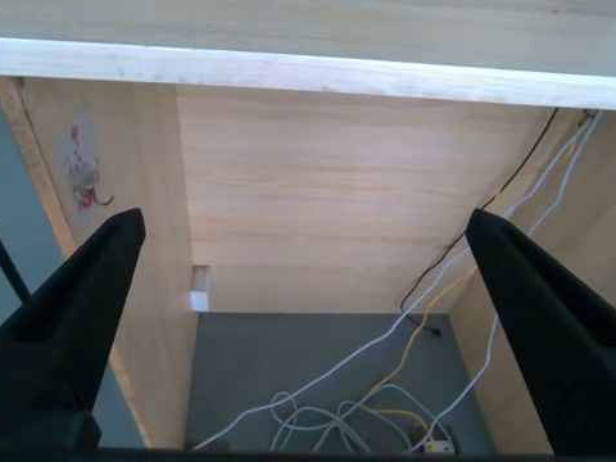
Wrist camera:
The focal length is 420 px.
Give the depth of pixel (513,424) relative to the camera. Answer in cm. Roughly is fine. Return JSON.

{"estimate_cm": 102}

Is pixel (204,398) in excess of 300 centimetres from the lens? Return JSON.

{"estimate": false}

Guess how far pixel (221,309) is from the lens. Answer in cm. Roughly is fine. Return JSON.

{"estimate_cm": 117}

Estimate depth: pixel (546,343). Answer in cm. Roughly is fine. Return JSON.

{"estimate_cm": 10}

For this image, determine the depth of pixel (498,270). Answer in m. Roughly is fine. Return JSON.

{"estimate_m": 0.12}

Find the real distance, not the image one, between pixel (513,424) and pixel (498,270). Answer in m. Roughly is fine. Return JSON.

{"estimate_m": 1.08}

